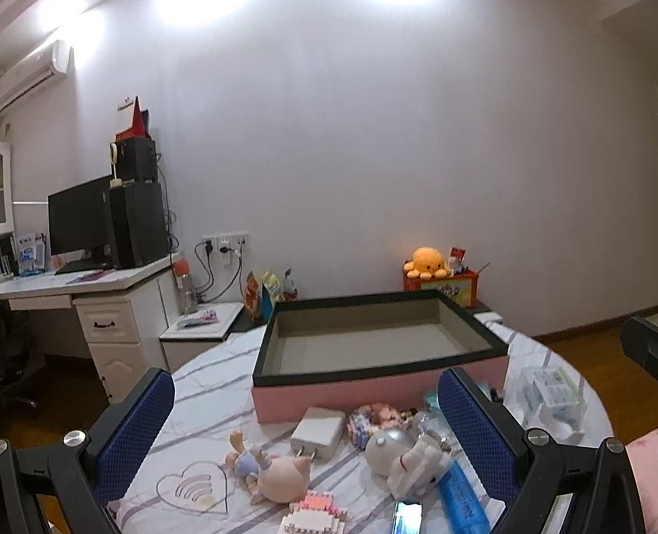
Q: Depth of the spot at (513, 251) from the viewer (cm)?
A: 154.4 cm
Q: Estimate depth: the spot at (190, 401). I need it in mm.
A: 328 mm
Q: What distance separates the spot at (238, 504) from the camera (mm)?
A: 190 mm
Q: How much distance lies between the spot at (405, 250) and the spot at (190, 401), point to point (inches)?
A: 52.6 in
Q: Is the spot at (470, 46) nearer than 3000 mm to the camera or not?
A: yes
